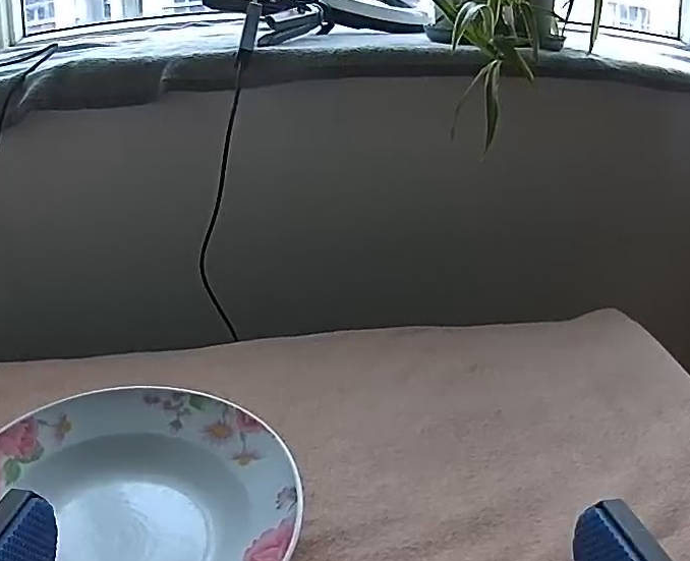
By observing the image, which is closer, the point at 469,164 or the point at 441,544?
the point at 441,544

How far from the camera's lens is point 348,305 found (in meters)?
0.599

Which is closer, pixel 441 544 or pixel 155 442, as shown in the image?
pixel 441 544

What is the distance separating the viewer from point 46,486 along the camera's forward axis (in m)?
0.289

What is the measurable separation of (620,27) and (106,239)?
1.340 metres

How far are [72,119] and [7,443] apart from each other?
0.305m

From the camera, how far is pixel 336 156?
1.777 feet

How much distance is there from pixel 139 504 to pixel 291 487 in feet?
0.278

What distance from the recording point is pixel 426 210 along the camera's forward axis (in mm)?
576

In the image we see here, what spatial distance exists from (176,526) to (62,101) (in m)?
0.376

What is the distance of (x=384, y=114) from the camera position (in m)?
0.536

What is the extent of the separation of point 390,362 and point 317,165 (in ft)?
0.674

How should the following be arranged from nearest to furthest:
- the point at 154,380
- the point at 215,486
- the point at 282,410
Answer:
the point at 215,486, the point at 282,410, the point at 154,380

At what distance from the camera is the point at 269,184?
540 mm

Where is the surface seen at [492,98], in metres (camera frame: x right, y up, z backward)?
(0.104, 0.129, -0.421)

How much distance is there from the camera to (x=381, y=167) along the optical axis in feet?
1.813

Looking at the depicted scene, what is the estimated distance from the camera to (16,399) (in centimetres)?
37.5

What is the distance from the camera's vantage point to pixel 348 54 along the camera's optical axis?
0.514 meters

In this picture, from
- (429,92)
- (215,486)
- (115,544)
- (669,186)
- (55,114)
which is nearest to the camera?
(115,544)

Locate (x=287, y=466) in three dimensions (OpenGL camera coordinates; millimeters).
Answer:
(-26, -86, -282)

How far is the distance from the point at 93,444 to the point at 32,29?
118.5 centimetres

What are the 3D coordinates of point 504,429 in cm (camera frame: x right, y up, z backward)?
(9.5, -8.7, -35.6)

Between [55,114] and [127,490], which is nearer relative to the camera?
[127,490]
